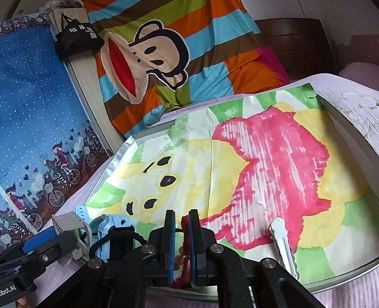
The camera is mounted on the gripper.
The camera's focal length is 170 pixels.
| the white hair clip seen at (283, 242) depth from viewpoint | 0.106 m. |
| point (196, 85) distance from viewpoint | 1.060 m. |
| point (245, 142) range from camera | 0.226 m. |
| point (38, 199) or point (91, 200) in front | Point (91, 200). |
